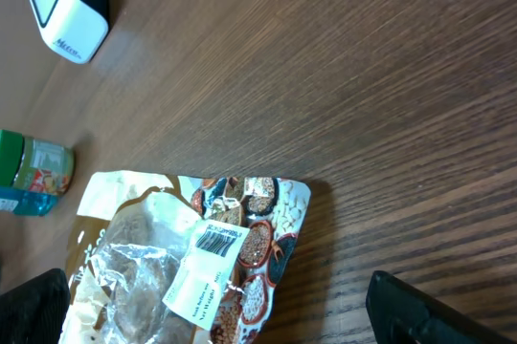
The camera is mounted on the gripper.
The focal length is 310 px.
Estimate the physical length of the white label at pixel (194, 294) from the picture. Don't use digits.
five centimetres
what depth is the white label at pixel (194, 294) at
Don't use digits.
fourteen centimetres
